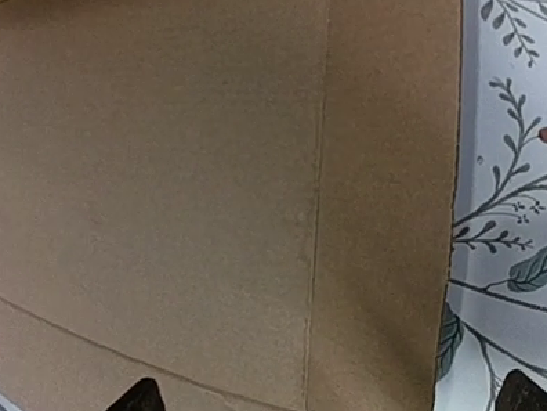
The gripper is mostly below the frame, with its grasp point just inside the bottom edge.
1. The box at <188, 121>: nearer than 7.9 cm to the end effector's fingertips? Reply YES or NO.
NO
